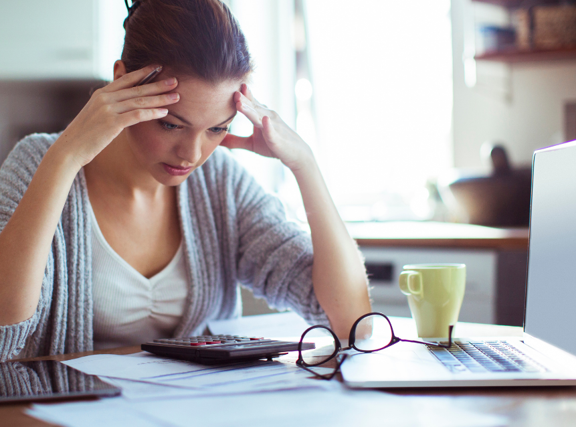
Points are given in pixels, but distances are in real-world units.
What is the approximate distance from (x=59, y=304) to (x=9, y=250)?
0.67 feet

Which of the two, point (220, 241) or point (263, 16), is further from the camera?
point (263, 16)

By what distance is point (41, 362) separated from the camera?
2.80ft

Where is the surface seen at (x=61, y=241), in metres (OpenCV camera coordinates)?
(-0.40, 0.05, 1.13)

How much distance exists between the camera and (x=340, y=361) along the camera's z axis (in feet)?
2.66

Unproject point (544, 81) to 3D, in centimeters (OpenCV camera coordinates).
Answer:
(107, -55, 274)

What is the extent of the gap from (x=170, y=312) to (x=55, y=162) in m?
0.40

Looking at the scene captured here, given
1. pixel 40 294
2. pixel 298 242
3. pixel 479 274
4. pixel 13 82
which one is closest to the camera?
pixel 40 294

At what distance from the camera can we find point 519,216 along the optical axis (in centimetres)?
244

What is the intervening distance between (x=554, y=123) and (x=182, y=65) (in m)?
2.09

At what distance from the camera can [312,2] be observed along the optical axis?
11.5 ft

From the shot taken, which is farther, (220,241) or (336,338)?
(220,241)

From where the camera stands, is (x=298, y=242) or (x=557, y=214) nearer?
(x=557, y=214)

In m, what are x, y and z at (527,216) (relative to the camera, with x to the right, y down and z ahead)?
(0.87, 0.01, 2.39)

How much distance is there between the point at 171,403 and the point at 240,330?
0.57 meters

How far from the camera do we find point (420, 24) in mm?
3155

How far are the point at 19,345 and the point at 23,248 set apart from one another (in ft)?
0.48

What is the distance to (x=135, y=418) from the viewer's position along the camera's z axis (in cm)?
56

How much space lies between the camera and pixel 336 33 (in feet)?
11.3

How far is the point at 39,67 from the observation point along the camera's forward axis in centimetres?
317

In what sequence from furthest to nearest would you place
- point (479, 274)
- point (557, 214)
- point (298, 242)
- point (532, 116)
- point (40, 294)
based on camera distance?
point (532, 116) → point (479, 274) → point (298, 242) → point (40, 294) → point (557, 214)

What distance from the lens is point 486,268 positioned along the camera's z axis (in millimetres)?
2104

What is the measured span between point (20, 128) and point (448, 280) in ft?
10.0
